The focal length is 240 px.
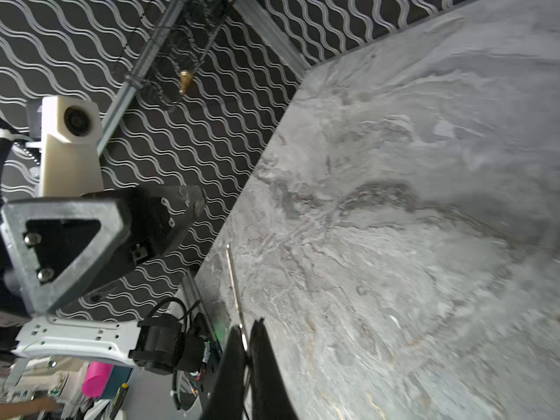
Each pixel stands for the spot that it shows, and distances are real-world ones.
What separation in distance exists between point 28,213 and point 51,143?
0.227 feet

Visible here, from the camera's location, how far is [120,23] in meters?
0.508

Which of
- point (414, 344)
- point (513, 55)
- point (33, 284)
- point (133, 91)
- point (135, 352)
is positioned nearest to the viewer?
point (33, 284)

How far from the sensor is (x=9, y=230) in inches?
4.49

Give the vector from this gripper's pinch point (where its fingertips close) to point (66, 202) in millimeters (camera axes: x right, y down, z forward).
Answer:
(-101, -52, 18)

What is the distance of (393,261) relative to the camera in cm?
32.1

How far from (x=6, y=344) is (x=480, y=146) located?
2.384ft

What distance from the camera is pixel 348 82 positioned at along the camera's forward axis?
55.9cm

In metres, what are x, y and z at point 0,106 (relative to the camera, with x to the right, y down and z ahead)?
(-0.597, -0.207, 0.417)

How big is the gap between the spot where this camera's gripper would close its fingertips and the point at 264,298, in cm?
37.2

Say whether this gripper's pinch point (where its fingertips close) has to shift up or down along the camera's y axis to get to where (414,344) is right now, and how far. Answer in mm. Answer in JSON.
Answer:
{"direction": "down", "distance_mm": 83}

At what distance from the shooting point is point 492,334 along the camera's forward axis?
0.238m

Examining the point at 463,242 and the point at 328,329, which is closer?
the point at 463,242

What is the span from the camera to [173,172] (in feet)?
2.137

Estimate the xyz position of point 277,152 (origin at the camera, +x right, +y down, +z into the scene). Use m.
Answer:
(-0.013, -0.152, 0.659)

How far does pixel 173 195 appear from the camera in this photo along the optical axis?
0.624 feet

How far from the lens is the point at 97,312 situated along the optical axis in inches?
24.42

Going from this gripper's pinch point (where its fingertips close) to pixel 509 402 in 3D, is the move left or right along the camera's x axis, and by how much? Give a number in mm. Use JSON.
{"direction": "right", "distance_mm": 192}

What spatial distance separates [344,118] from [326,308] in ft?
1.174

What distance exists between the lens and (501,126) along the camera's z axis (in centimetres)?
30.5

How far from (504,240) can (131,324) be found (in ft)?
1.774

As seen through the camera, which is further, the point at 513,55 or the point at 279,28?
the point at 279,28

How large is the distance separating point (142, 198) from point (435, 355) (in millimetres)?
313

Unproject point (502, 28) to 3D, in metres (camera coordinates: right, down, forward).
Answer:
(0.295, -0.230, 0.357)

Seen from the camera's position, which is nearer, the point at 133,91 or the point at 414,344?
the point at 414,344

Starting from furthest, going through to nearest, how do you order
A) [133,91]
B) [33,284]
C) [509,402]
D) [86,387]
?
[86,387], [133,91], [509,402], [33,284]

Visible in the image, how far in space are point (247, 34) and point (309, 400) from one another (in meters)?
0.824
